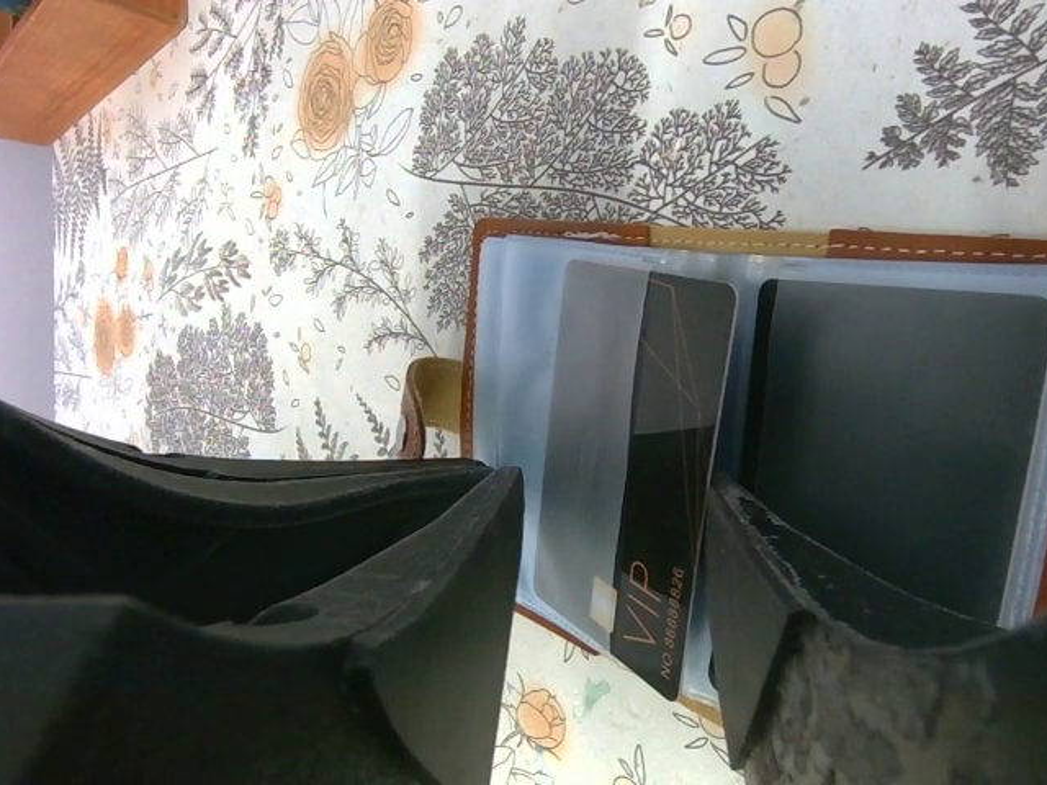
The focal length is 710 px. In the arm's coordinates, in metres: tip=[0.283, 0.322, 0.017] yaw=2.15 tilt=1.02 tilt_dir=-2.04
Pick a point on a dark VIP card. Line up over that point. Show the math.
Dark VIP card: pixel (687, 306)
Spot straight below the gripper: (629, 483)
Gap right in the image ~ 0.017 m
Gap up in the image ~ 0.037 m
Image right, in the arm's axes = (cos(yaw), sin(yaw)) = (cos(2.15), sin(2.15)) = (-0.547, 0.837)
Image up, in the arm's axes = (-sin(yaw), cos(yaw)) = (-0.837, -0.547)
Move = gap right * image right + gap up * image up = 0.017 * (-0.547, 0.837) + 0.037 * (-0.837, -0.547) = (-0.040, -0.006) m
New position = tip + move = (0.283, 0.322) + (-0.040, -0.006) = (0.243, 0.316) m
Distance to move = sqrt((-0.040)**2 + (-0.006)**2) = 0.040 m
Lined up before moving (within 0.02 m)? 0.040 >= 0.02, so no
